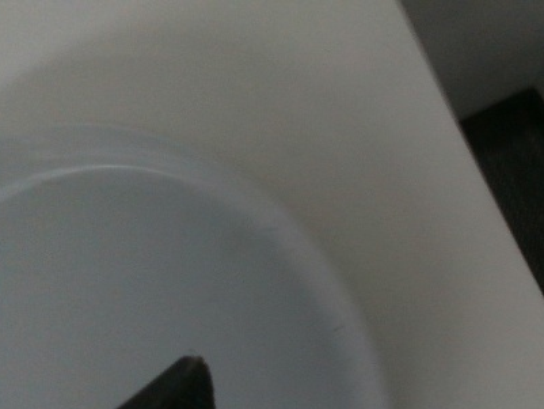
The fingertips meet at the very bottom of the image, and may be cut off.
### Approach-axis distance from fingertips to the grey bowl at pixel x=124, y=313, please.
Around 6.8 centimeters forward.

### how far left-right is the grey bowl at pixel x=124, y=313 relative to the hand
7.7 centimeters left.

